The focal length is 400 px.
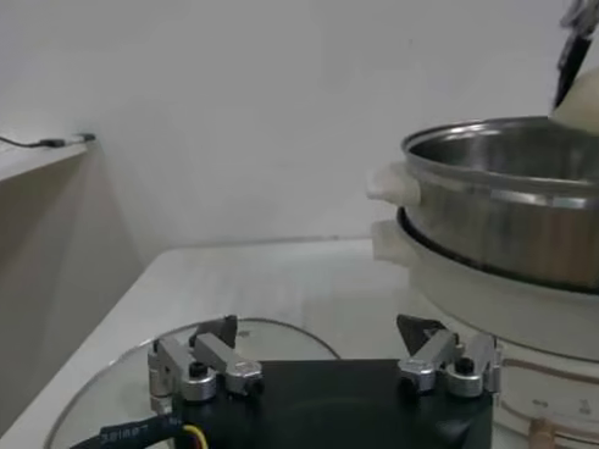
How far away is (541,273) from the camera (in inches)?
10.35

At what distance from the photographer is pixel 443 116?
0.65 metres

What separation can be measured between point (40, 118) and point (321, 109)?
0.49 m

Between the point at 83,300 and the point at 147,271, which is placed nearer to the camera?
the point at 147,271

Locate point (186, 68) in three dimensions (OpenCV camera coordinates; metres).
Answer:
(-0.186, -0.253, 0.653)

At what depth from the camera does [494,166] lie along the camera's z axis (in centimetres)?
44.6

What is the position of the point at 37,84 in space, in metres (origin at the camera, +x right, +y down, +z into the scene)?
(-0.450, -0.239, 0.680)

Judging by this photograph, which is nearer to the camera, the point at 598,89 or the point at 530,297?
the point at 530,297

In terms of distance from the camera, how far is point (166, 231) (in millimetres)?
755

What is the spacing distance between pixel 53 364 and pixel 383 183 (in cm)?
89.5

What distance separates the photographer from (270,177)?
2.311 ft

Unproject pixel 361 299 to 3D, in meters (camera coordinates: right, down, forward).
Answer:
(0.083, 0.100, 0.537)

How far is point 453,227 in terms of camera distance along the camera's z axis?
0.30 meters

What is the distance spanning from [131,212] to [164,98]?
0.730 ft

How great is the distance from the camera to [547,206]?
0.25 meters

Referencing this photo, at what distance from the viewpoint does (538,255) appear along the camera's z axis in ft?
0.85

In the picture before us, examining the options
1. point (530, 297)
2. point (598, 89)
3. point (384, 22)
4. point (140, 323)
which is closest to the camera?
point (530, 297)

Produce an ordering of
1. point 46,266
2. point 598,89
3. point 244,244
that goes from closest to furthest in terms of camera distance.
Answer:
1. point 598,89
2. point 244,244
3. point 46,266

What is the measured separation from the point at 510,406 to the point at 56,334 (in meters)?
0.89

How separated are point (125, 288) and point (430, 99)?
0.67 metres

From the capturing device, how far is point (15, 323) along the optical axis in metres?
0.85

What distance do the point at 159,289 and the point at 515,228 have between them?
0.50 m
